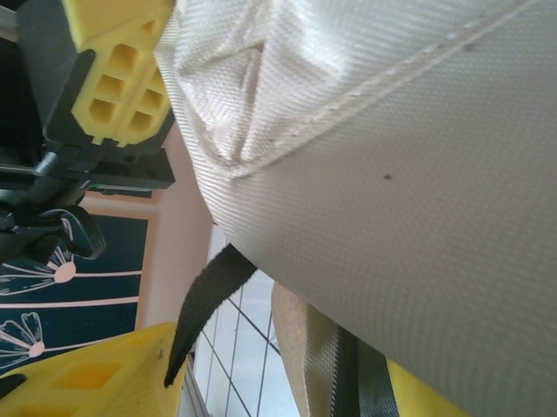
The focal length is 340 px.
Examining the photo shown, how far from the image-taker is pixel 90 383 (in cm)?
7.1

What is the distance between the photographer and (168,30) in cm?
12.7

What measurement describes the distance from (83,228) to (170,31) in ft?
0.393

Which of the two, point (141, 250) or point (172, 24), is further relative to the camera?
point (141, 250)

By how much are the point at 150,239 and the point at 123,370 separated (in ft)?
2.172

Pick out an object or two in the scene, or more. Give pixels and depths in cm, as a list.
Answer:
- black strap (204, 300): 9.4 cm

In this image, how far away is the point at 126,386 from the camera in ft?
0.201

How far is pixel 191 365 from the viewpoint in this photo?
2.276 feet

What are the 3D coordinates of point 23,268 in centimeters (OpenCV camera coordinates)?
(-45.0, 9.9, 60.3)

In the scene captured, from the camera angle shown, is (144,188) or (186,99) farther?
(144,188)

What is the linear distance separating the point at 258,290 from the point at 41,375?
36.3 cm

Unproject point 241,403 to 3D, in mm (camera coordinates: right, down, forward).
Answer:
(-46, 240, 428)

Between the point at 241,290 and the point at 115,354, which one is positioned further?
the point at 241,290

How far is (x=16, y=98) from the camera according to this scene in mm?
146

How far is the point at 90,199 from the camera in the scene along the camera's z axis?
643 mm

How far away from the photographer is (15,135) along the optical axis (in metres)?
0.145

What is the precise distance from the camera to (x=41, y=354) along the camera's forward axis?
62.0 centimetres

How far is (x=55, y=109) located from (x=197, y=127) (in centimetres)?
6.0
